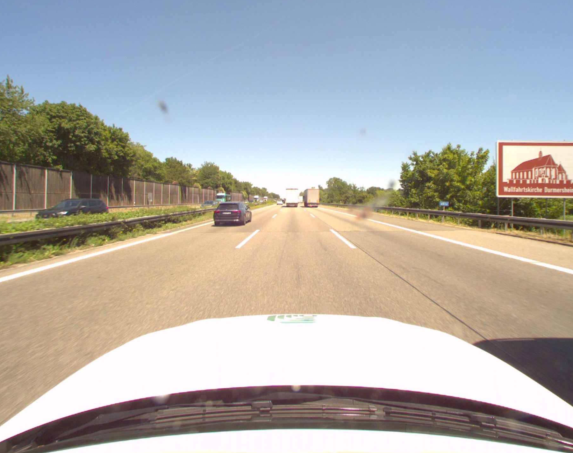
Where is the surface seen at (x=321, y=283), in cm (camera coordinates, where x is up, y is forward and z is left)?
(-101, 576, -64)

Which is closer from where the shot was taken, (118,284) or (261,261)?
(118,284)

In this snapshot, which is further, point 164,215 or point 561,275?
point 164,215

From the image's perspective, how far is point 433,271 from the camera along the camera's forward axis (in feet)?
21.6

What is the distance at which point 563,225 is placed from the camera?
1070 centimetres

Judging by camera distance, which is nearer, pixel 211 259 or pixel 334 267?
pixel 334 267

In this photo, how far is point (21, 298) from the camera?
5064 millimetres

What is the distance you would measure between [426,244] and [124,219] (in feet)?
39.9

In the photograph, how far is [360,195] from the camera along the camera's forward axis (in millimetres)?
64692

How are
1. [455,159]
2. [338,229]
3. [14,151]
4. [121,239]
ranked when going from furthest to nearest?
[14,151] → [455,159] → [338,229] → [121,239]

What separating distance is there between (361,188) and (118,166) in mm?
48631

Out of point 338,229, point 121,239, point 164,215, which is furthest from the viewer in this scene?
point 164,215

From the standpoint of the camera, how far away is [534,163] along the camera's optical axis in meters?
15.1

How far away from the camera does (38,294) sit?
17.5 ft

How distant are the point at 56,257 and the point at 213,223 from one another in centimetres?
783

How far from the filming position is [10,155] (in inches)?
1254

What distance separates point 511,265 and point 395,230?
806 cm

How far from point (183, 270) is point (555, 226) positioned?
12521mm

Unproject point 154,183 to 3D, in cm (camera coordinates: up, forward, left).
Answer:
(889, 6349, 2721)

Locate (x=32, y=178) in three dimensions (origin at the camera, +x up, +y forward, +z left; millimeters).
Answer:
(5207, 33597, 27789)

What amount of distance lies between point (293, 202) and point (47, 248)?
56.6 meters

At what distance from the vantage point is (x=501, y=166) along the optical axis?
15.1m

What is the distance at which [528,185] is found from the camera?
15138mm
